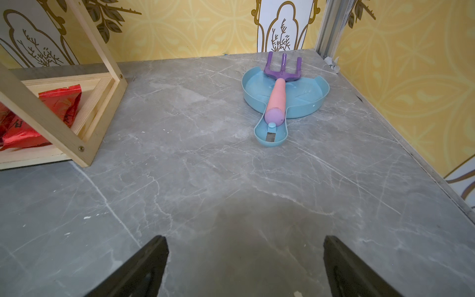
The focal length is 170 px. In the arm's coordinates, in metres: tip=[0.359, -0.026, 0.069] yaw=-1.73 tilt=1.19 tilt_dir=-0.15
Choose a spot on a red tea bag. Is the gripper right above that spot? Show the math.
Red tea bag: at (61, 99)
Going straight down, the gripper lands at: (243, 266)
Gap right in the image ≈ -0.243 m
Gap up in the image ≈ 0.165 m
Image right, in the arm's axes = (cos(yaw), sin(yaw)) = (cos(-1.73), sin(-1.73)) = (-0.159, -0.987)
Image up, in the arm's axes = (-sin(yaw), cos(yaw)) = (0.987, -0.159)
Move = gap right × image right + gap up × image up = -0.243 × (-0.159, -0.987) + 0.165 × (0.987, -0.159) = (0.201, 0.214) m
Goal = tip + move = (0.359, -0.026) + (0.201, 0.214) = (0.560, 0.188) m
Distance to move = √(0.201² + 0.214²) = 0.294 m
Lined up (within 0.02 m)? 0.294 ≥ 0.02, so no
